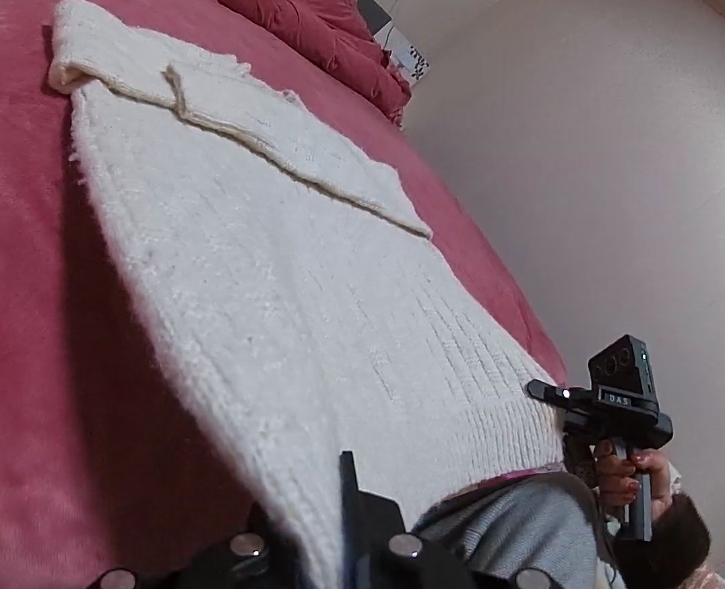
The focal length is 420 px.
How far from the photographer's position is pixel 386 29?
6.653ft

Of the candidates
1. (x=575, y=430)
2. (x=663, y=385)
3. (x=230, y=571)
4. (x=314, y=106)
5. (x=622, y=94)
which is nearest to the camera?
(x=230, y=571)

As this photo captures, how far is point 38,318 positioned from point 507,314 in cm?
87.8

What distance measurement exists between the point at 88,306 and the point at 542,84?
2400mm

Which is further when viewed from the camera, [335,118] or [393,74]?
[393,74]

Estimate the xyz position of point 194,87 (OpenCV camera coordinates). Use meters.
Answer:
(-0.133, -0.180, 0.297)

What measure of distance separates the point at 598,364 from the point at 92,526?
476 millimetres

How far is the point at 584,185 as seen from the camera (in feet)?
5.740

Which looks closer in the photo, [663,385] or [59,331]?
[59,331]

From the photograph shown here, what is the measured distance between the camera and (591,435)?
36.8 cm

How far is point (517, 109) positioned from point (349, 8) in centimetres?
102.1

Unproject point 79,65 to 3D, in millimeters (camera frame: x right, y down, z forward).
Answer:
(-186, -172, 206)

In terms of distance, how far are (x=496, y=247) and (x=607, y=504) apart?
5.703 feet

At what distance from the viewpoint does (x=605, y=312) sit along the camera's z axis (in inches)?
63.84

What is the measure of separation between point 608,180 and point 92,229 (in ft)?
6.784

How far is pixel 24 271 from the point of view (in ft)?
0.439

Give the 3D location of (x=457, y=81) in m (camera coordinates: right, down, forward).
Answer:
(0.592, -1.308, 2.242)

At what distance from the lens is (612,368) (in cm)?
39.5

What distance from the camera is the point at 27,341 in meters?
0.119

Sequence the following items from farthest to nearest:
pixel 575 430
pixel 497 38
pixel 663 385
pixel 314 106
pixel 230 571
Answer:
pixel 497 38 → pixel 663 385 → pixel 314 106 → pixel 575 430 → pixel 230 571

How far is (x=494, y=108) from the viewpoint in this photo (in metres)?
2.072

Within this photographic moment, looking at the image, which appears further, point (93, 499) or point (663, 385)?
point (663, 385)

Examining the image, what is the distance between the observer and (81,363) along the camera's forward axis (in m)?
0.134
